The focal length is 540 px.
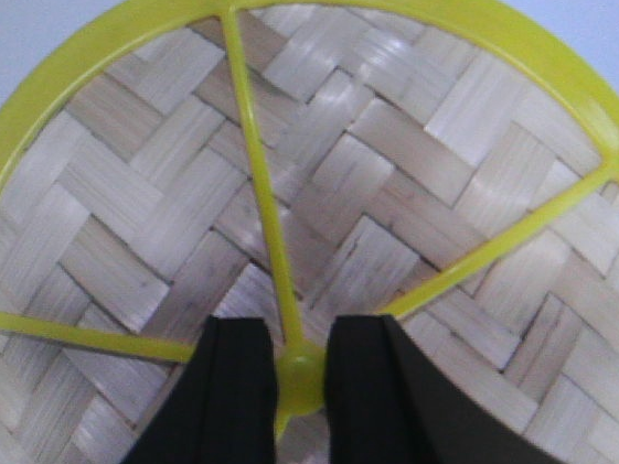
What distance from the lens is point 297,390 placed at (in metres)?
0.125

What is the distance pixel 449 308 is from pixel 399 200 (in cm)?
3.1

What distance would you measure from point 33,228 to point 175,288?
1.72 inches

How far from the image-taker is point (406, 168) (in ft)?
0.488

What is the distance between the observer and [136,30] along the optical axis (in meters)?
0.156

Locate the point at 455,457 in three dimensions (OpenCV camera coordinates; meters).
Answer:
(0.018, 0.029, 0.071)

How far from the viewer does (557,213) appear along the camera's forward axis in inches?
6.01

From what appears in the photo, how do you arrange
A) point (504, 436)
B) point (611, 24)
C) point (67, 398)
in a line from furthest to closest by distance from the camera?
point (611, 24)
point (67, 398)
point (504, 436)

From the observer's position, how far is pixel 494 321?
144 millimetres

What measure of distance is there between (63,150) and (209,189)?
0.044 meters

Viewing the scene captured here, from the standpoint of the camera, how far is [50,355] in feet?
0.453

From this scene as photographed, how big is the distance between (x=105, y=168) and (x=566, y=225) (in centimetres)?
12.7

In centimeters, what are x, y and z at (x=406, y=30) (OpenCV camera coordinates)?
(2.9, -6.1, 16.2)

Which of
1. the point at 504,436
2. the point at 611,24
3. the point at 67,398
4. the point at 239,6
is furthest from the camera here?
the point at 611,24

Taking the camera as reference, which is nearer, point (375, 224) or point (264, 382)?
point (264, 382)

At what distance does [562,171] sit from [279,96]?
0.083m

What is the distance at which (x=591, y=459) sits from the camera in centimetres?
13.9

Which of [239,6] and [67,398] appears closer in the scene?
[67,398]

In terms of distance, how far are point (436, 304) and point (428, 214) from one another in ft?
0.078

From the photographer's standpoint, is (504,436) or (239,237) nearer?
(504,436)

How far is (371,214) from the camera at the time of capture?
0.475 feet

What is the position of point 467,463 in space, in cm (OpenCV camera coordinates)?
(2.0, 2.9, 7.0)

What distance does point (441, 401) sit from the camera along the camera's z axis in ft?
0.274
